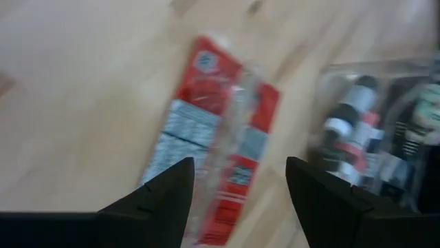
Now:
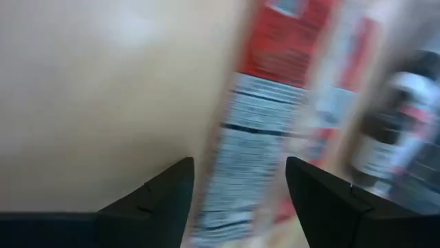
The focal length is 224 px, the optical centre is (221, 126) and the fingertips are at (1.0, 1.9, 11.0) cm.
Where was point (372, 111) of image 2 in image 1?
[313, 145]
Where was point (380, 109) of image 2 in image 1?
[319, 145]
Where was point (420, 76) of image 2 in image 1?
[343, 121]
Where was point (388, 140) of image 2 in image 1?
[331, 168]
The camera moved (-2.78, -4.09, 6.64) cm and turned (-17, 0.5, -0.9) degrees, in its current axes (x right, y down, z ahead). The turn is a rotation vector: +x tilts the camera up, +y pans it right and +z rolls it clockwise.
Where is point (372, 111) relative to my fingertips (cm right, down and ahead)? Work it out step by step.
In image 1: (313, 145)
Lens distortion: small
Corrected for the turn = (313, 145) rotated by (17, -0.5, 0.9) degrees = (313, 79)
Shift in x = 313 - 372 = -59 px
Pixels from centre = 313 - 221 = 92 px
Depth = (focal length * move right - pixels from centre * move ahead) / shift = (224 * (-2.78) - 92 * 6.64) / (-59) = (-622.72 - 610.88) / (-59) = -1233.6 / (-59) = 20.9 cm
Right of the camera: about 14.3 cm
Down from the camera: about -1.4 cm
From the fingertips = (right, down, depth) - fingertips = (14.3, -1.4, 20.9) - (1.0, 1.9, 11.0) = (13.3, -3.3, 9.9) cm
If I closed now, would that point be between the fingertips? no
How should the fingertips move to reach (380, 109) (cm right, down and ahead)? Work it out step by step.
In image 1: (319, 145)
Lens distortion: small
Corrected for the turn = (319, 145) rotated by (17, -0.5, 0.9) degrees = (319, 79)
Shift in x = 319 - 380 = -61 px
Pixels from centre = 319 - 221 = 98 px
Depth = (focal length * move right - pixels from centre * move ahead) / shift = (224 * (-2.78) - 98 * 6.64) / (-61) = (-622.72 - 650.72) / (-61) = -1273.44 / (-61) = 20.9 cm
Right of the camera: about 15.0 cm
Down from the camera: about -1.5 cm
From the fingertips = (right, down, depth) - fingertips = (15.0, -1.5, 20.9) - (1.0, 1.9, 11.0) = (14.0, -3.4, 9.9) cm
If I closed now, would that point be between the fingertips? no
